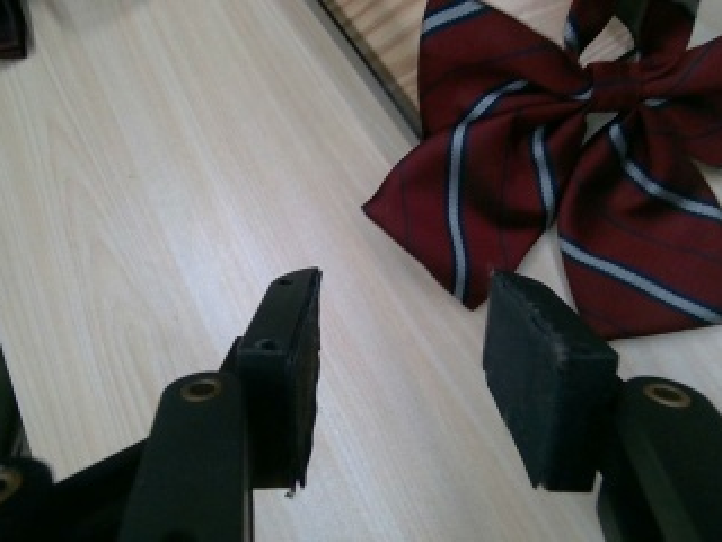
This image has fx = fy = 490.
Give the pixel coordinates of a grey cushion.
Not in frame
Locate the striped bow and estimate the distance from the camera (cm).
(599,170), 18.7 cm
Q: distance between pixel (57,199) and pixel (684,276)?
Approx. 29.4 cm
